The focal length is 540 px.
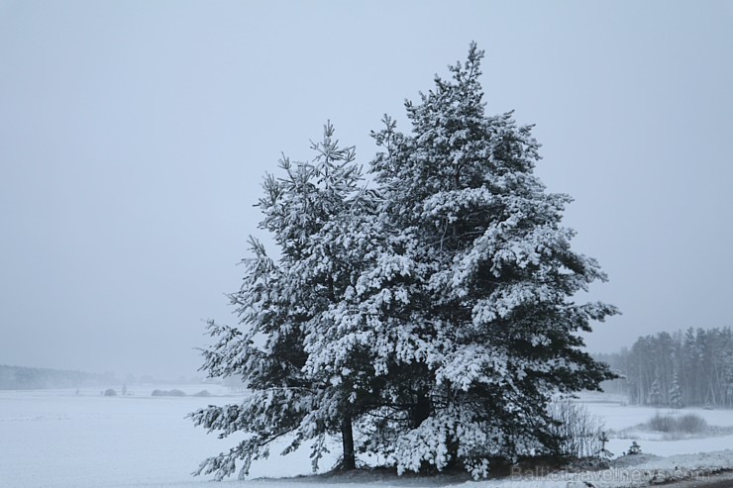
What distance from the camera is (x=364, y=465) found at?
16.8 m

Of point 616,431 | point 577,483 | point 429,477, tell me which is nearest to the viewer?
point 577,483

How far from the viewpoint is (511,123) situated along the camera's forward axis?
15.1 metres

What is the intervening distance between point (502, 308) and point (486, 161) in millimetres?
4520

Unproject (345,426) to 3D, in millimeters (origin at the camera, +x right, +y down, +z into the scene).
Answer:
(-636, 5447, 16094)

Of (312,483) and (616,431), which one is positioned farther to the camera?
(616,431)

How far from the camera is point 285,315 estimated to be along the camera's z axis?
15.8m

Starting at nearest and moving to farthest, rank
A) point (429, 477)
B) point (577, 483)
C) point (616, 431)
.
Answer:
point (577, 483) < point (429, 477) < point (616, 431)

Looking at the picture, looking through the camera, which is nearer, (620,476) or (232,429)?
(620,476)

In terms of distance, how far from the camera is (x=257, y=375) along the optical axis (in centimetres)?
1566

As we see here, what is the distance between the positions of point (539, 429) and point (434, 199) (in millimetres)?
6552

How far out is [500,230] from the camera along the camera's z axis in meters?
12.3

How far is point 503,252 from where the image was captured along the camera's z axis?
1218cm

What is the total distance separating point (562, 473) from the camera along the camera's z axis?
11125 mm

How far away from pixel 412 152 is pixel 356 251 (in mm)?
3602

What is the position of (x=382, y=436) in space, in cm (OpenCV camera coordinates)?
(45, 531, 1489)

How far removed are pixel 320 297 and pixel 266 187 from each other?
379 centimetres

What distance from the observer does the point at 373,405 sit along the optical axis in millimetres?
15539

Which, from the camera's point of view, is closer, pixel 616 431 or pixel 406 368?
pixel 406 368

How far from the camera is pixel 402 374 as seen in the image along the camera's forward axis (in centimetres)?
1405

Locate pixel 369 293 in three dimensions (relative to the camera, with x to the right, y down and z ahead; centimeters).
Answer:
(9, 129, 1400)

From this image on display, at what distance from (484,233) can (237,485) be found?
862 centimetres

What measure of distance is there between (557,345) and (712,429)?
51523 mm
